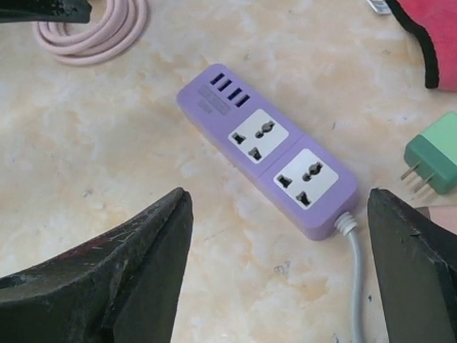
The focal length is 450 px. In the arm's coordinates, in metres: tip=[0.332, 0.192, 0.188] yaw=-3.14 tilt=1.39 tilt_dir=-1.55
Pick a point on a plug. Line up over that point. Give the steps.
Plug: at (447, 149)
Going straight down, the gripper lands at: (315, 295)
Error right in the image ≈ 0.095 m
Error up in the image ≈ 0.088 m
Image right, in the arm's axes = (cos(yaw), sin(yaw)) = (cos(-3.14), sin(-3.14)) = (-1.000, -0.002)
Image up, in the arm's axes = (-sin(yaw), cos(yaw)) = (0.002, -1.000)
Move = error right · image right + error up · image up = 0.095 · (-1.000, -0.002) + 0.088 · (0.002, -1.000) = (-0.095, -0.088) m
Goal = tip + move = (0.332, 0.192) + (-0.095, -0.088) = (0.237, 0.104) m
Length of the move = √((-0.095)² + (-0.088)²) = 0.129 m
Already lined up (within 0.02 m)? 0.129 ≥ 0.02, so no
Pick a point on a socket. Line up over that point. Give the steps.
Socket: at (259, 139)
Going straight down, the gripper lands at: (315, 295)
Error right in the image ≈ -0.035 m
Error up in the image ≈ 0.103 m
Image right, in the arm's axes = (cos(yaw), sin(yaw)) = (cos(-3.14), sin(-3.14)) = (-1.000, -0.002)
Image up, in the arm's axes = (-sin(yaw), cos(yaw)) = (0.002, -1.000)
Move = error right · image right + error up · image up = -0.035 · (-1.000, -0.002) + 0.103 · (0.002, -1.000) = (0.035, -0.103) m
Goal = tip + move = (0.332, 0.192) + (0.035, -0.103) = (0.367, 0.089) m
Length of the move = √(0.035² + (-0.103)²) = 0.109 m
Already lined up (within 0.02 m)? 0.109 ≥ 0.02, so no
